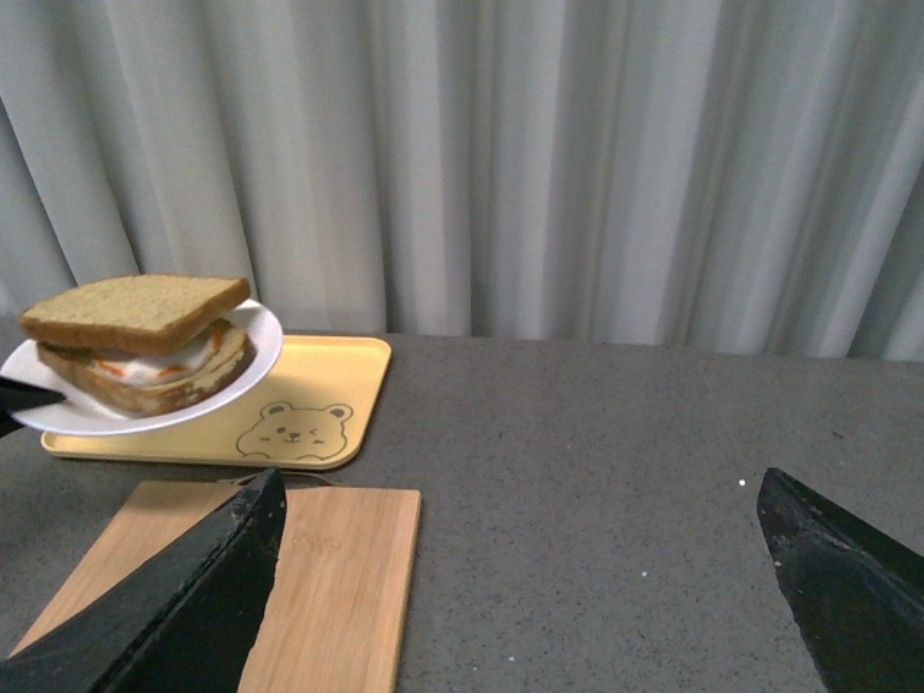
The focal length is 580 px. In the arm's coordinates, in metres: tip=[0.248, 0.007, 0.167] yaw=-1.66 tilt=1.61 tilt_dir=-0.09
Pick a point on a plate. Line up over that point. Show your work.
Plate: at (264, 344)
Going straight down, the gripper lands: below the picture
Offset right in the picture ~ -0.179 m
Offset up in the picture ~ 0.350 m
Picture right, in the arm's axes = (cos(yaw), sin(yaw)) = (cos(-1.66), sin(-1.66)) = (-0.089, -0.996)
Picture up, in the arm's axes = (-sin(yaw), cos(yaw)) = (0.996, -0.089)
Move = offset right * picture right + offset up * picture up = -0.179 * (-0.089, -0.996) + 0.350 * (0.996, -0.089) = (0.365, 0.147) m
Target = tip + move = (0.248, 0.007) + (0.365, 0.147) = (0.613, 0.154) m
Length of the move = sqrt(0.365**2 + 0.147**2) = 0.393 m
Already lined up (within 0.02 m)? 0.393 >= 0.02, so no
